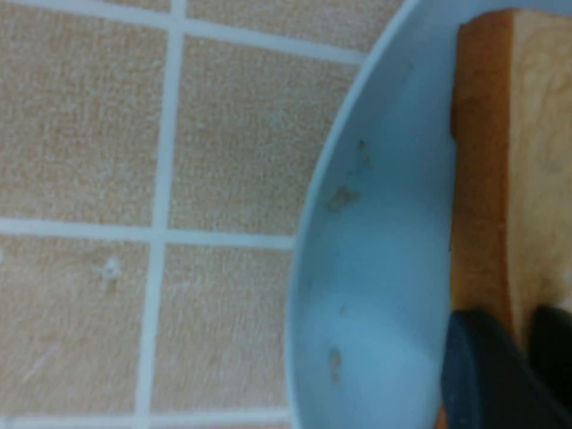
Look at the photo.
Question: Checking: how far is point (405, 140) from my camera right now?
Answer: 10.9 cm

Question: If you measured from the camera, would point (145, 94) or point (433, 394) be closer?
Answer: point (145, 94)

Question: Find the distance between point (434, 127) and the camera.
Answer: 11.0 cm

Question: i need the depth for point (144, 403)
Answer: 11.1 cm

